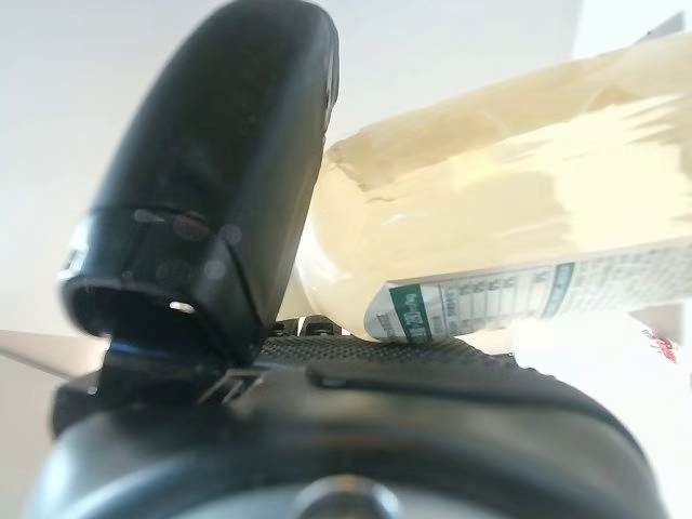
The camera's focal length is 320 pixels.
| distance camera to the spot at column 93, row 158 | 0.254 m |
